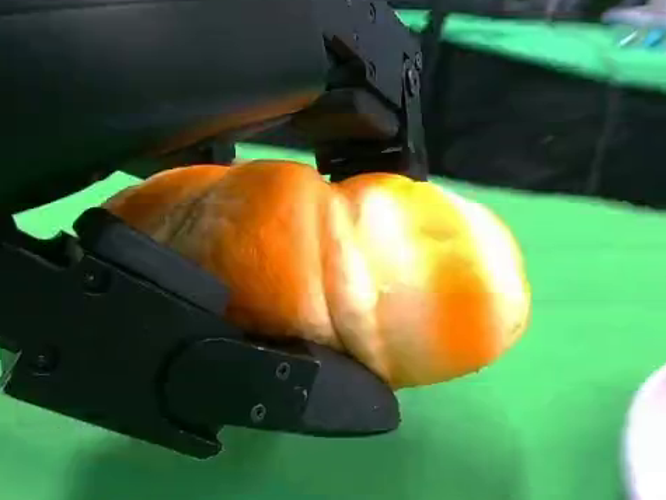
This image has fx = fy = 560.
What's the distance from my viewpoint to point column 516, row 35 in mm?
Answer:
Around 760 millimeters
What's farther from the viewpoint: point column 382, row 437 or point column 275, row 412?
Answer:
Point column 382, row 437
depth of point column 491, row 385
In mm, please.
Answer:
Around 218 millimeters
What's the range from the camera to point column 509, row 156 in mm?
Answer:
Around 738 millimeters
